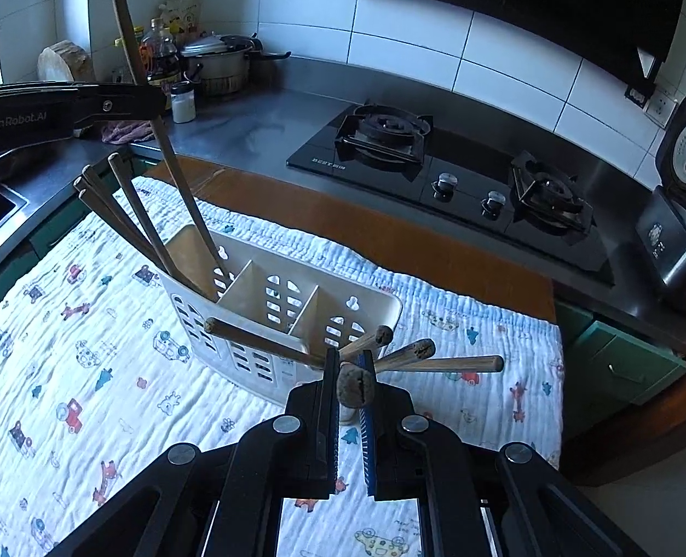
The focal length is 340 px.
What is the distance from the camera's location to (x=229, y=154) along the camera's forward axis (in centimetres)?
65.6

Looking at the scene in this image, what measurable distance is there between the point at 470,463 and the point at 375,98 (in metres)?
1.029

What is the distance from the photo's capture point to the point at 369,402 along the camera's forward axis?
3.63 inches

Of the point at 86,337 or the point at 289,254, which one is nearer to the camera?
the point at 86,337

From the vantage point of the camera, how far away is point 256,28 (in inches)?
34.04

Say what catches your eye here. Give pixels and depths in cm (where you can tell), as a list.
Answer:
- white holder (279,307): 30.9 cm
- wooden table (400,242): 51.7 cm
- rice cooker (684,242)
- gas hob (444,177): 64.5 cm
- chopstick (176,170)
- pot (213,62): 78.3 cm

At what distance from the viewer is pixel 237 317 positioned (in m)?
0.219

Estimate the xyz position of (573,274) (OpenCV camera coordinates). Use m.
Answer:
(0.455, -0.006, 0.555)

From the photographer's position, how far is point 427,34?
0.740 m

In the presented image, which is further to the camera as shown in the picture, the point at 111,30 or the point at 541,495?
the point at 111,30

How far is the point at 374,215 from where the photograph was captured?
0.555 m

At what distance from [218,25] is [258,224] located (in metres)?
0.951

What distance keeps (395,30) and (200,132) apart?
60.9 cm

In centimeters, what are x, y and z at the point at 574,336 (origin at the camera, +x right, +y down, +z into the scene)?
(49.5, 12.6, 59.2)

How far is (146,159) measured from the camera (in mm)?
694

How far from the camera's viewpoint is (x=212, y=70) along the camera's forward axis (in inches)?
31.58

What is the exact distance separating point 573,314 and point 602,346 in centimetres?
11.4
